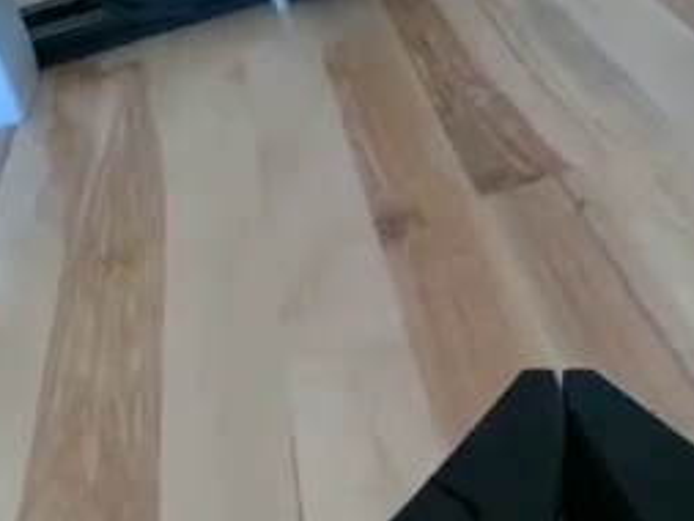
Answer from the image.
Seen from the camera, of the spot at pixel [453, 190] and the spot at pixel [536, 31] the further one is the spot at pixel [536, 31].
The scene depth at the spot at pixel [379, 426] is 27.7 cm.
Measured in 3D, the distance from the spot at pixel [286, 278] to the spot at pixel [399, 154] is 8.6 cm.
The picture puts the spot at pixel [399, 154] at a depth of 39.9 cm.
